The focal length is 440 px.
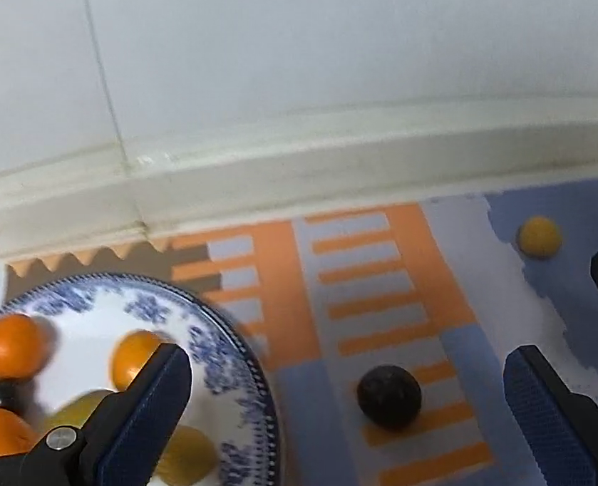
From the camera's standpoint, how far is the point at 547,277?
241mm

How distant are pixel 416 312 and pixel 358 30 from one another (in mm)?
175

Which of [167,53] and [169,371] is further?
[167,53]

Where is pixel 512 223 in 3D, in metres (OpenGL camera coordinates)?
(0.146, 0.013, -0.277)

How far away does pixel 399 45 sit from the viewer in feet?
0.86

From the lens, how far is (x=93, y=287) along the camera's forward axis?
24.8 cm

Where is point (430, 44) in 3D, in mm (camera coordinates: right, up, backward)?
(85, 133, -263)

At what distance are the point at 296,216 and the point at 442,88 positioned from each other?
13.9 centimetres

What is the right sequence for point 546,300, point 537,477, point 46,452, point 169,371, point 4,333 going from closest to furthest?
1. point 46,452
2. point 169,371
3. point 537,477
4. point 4,333
5. point 546,300

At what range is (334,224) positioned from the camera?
0.937 ft

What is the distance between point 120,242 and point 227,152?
0.315 feet

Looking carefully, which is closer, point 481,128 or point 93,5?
point 93,5

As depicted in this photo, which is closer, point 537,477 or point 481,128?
point 537,477

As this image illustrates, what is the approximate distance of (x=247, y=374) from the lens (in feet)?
0.65

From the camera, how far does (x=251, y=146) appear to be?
0.29m

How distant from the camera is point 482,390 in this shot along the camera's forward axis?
19.3 cm

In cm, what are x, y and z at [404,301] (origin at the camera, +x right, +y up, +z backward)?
(5.9, -3.3, -24.0)

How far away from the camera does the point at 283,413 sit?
19.6cm

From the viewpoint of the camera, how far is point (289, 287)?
0.25m

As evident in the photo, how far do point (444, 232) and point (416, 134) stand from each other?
73mm

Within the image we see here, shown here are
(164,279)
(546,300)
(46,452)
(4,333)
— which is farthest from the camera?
(164,279)

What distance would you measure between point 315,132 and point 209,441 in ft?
0.68

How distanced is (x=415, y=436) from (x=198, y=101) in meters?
0.23
